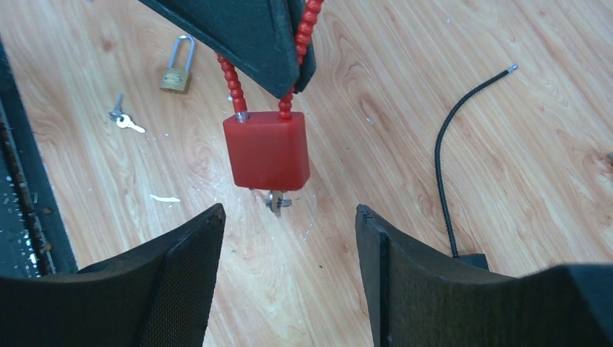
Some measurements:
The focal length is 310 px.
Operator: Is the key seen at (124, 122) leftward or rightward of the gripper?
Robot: left
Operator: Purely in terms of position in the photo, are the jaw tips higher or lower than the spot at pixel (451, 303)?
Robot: higher
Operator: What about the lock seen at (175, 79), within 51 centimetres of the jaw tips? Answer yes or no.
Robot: yes
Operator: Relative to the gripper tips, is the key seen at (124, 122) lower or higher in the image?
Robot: higher
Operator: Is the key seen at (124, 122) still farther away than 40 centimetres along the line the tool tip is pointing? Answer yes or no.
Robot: no
